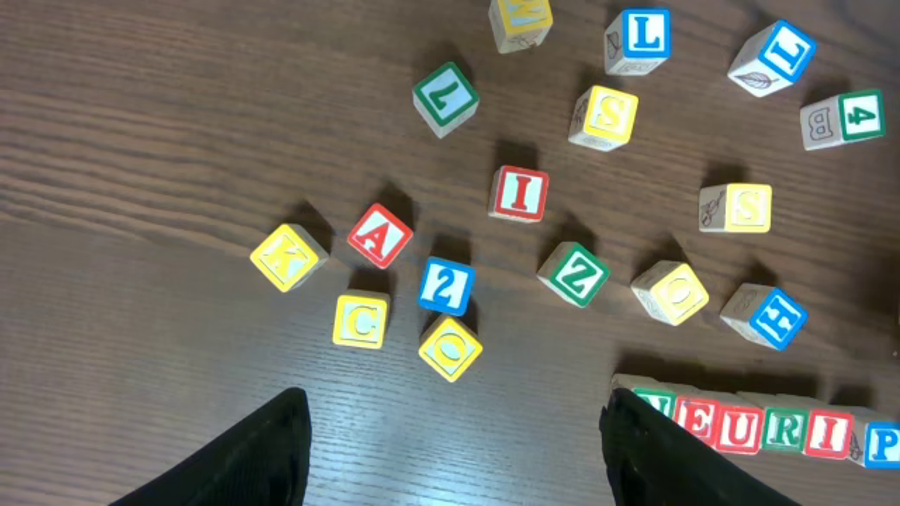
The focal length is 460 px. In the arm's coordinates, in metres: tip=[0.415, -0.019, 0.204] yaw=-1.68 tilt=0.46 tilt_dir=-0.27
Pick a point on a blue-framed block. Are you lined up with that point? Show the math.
Blue-framed block: pixel (436, 304)
Spot straight below the gripper: (426, 308)
Offset right in the image ≈ 0.006 m
Offset up in the image ≈ 0.003 m
Image right, in the arm's axes = (cos(yaw), sin(yaw)) = (cos(-1.68), sin(-1.68)) = (-0.109, -0.994)
Image up, in the arm's axes = (-sin(yaw), cos(yaw)) = (0.994, -0.109)
Move = offset right × image right + offset up × image up = 0.006 × (-0.109, -0.994) + 0.003 × (0.994, -0.109) = (0.002, -0.006) m
New position = tip + move = (0.415, -0.019) + (0.002, -0.006) = (0.417, -0.025) m
Distance to move = √(0.002² + (-0.006)²) = 0.006 m
Lined up (within 0.02 m)? 0.006 < 0.02, so yes
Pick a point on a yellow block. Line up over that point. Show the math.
Yellow block: pixel (452, 349)
Spot straight below the gripper: (426, 308)
Offset right in the image ≈ 0.015 m
Offset up in the image ≈ -0.026 m
Image right, in the arm's axes = (cos(yaw), sin(yaw)) = (cos(-1.68), sin(-1.68)) = (-0.109, -0.994)
Image up, in the arm's axes = (-sin(yaw), cos(yaw)) = (0.994, -0.109)
Move = offset right × image right + offset up × image up = 0.015 × (-0.109, -0.994) + (-0.026) × (0.994, -0.109) = (-0.027, -0.012) m
New position = tip + move = (0.415, -0.019) + (-0.027, -0.012) = (0.388, -0.031) m
Distance to move = √((-0.027)² + (-0.012)²) = 0.030 m
Already lined up (within 0.02 m)? 0.030 ≥ 0.02, so no
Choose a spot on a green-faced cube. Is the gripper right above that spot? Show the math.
Green-faced cube: pixel (445, 97)
Spot straight below the gripper: (426, 308)
Offset right in the image ≈ 0.009 m
Offset up in the image ≈ 0.126 m
Image right, in the arm's axes = (cos(yaw), sin(yaw)) = (cos(-1.68), sin(-1.68)) = (-0.109, -0.994)
Image up, in the arm's axes = (-sin(yaw), cos(yaw)) = (0.994, -0.109)
Move = offset right × image right + offset up × image up = 0.009 × (-0.109, -0.994) + 0.126 × (0.994, -0.109) = (0.124, -0.023) m
New position = tip + move = (0.415, -0.019) + (0.124, -0.023) = (0.539, -0.042) m
Distance to move = √(0.124² + (-0.023)²) = 0.126 m
Lined up (within 0.02 m)? 0.126 ≥ 0.02, so no
